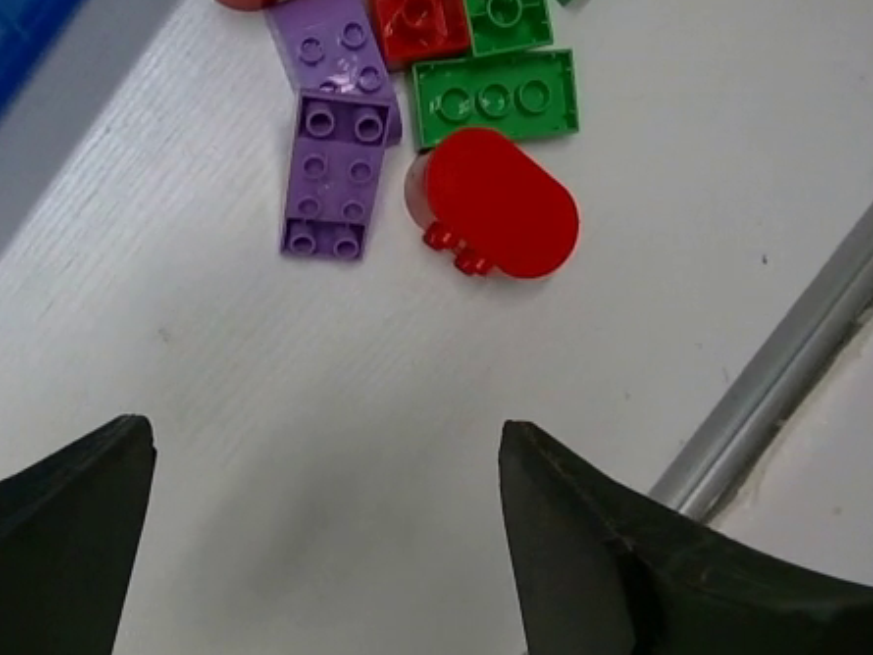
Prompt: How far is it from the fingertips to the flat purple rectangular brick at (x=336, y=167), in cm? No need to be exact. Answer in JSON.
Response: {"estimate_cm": 14}

